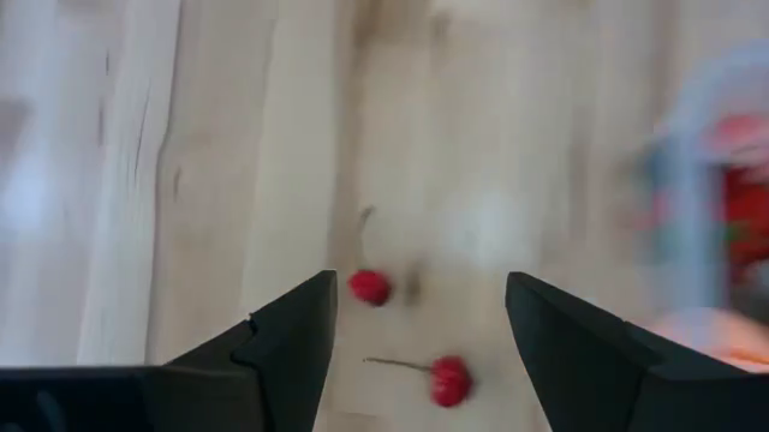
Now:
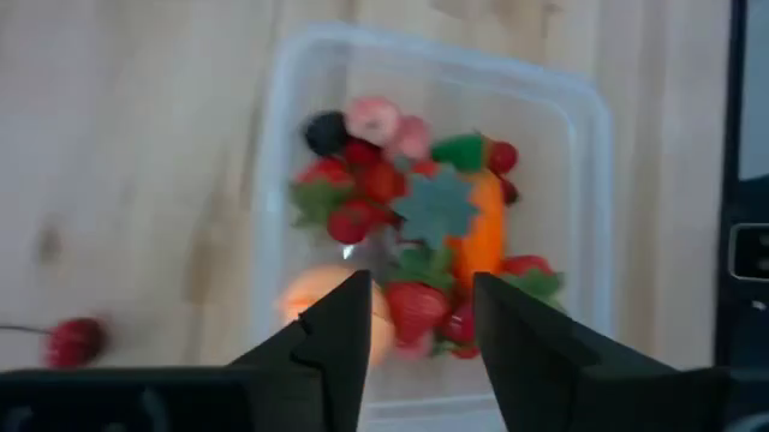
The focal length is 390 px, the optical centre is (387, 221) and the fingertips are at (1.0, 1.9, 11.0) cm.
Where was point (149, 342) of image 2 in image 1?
[503, 379]
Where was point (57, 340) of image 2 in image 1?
[438, 377]
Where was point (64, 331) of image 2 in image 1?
[440, 369]
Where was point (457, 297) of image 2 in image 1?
out of view
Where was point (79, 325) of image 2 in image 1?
[450, 362]
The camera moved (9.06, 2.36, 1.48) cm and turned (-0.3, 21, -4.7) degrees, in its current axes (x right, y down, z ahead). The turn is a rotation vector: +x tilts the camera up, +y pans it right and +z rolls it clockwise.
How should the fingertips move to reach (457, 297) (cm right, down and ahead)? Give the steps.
In image 1: out of view, so can't triangulate
Depth ≈ 21.3 cm
Right of the camera = (x − centre x) × depth ÷ focal length = (457 − 387) × 21.3 ÷ 390 = 3.8 cm
Down from the camera = (y − centre y) × depth ÷ focal length = (297 − 221) × 21.3 ÷ 390 = 4.2 cm
Offset = (right, down, depth) − fingertips = (3.8, 4.2, 21.3) − (1.0, 1.9, 11.0) = (2.8, 2.3, 10.3) cm
Between the fingers? no
